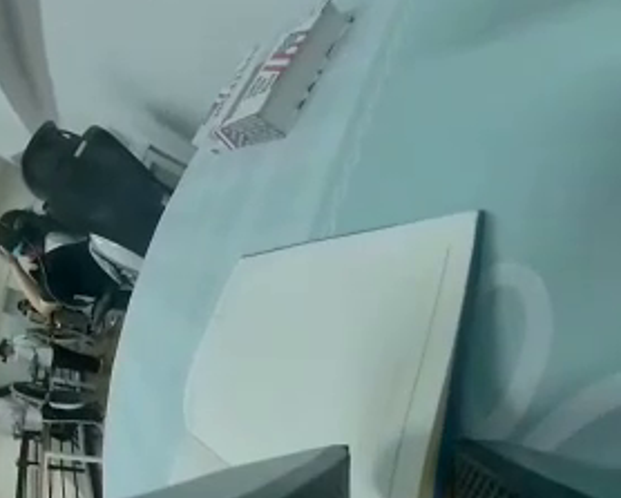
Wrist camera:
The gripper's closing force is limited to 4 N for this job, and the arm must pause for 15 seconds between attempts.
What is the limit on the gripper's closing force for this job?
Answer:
4 N.
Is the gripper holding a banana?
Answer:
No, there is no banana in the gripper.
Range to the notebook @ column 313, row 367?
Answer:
6.9 inches
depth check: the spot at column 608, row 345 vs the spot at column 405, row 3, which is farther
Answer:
The spot at column 405, row 3
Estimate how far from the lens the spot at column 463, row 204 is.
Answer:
5.8 inches
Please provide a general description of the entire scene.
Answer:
The camera looks at a tilted angle over a light blue-green surface, on which a pale, flat, book-like item rests near the gripper. A small white carton with red and dark markings lies towards the top. Several people and pieces of furniture are visible in the background on the left.
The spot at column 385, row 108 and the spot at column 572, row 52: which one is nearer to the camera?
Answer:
The spot at column 572, row 52
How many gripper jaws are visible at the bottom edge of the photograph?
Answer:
Two jaws.
